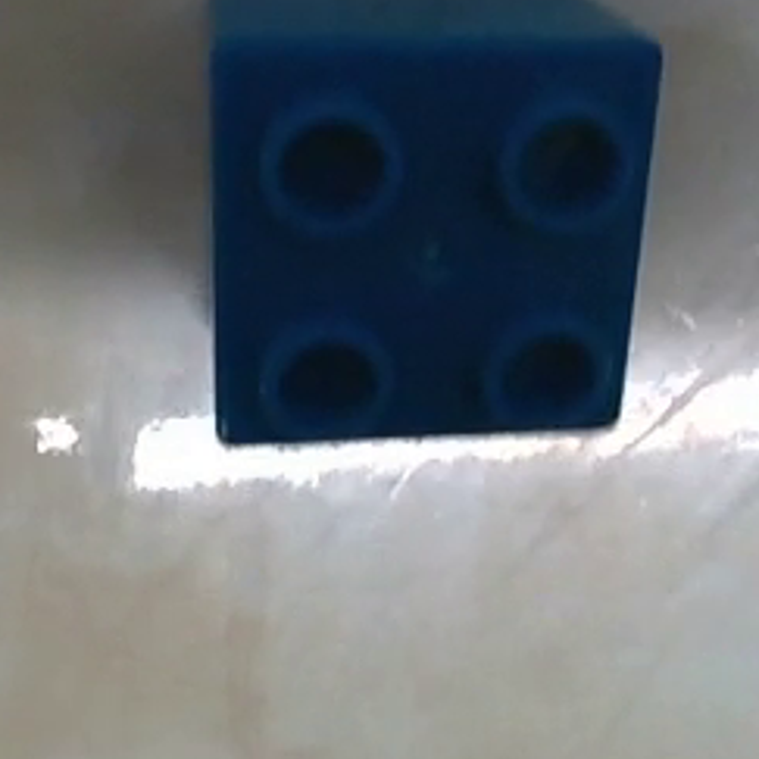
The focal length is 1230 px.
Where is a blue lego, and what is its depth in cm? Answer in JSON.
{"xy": [429, 154], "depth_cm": 8.4}
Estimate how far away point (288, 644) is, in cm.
12.2
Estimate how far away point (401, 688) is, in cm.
12.6
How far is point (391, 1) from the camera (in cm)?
9.4
